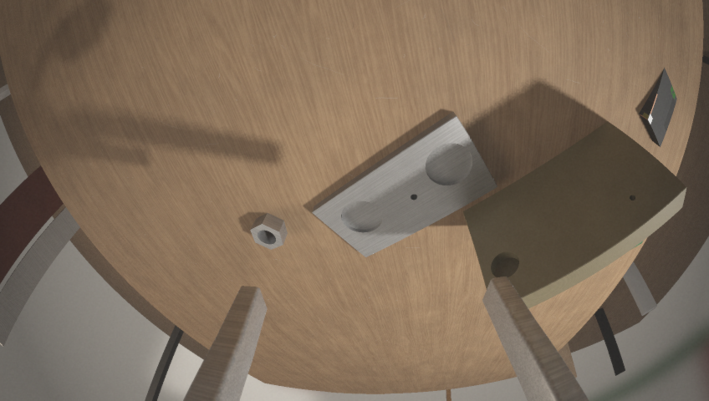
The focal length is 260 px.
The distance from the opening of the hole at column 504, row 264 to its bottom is 10 millimeters.
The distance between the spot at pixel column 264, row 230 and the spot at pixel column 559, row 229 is 255 millimeters.
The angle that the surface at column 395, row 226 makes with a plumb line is 90 degrees.
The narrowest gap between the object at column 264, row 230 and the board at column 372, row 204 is 39 millimeters.
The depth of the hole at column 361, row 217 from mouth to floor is 4 millimeters.
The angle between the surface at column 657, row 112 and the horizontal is 12 degrees.
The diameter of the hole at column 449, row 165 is 38 millimeters.
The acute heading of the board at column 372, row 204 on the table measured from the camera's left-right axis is 41 degrees.
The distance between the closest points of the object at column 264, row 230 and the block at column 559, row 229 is 175 millimeters.
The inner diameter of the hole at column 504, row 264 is 23 millimeters.
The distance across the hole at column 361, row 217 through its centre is 37 millimeters.
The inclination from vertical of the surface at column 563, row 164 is 0 degrees.
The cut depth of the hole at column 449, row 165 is 4 millimeters.
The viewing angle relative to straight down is 38 degrees.
